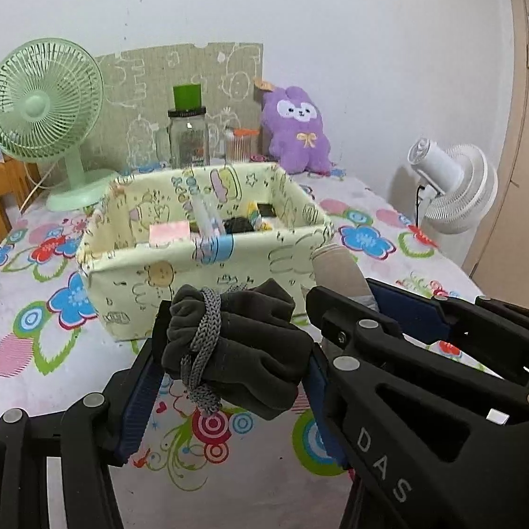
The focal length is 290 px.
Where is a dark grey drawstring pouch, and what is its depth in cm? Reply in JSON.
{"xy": [241, 345], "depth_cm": 9.7}
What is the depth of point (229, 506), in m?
0.139
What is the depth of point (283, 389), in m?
0.094
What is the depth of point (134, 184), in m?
0.301
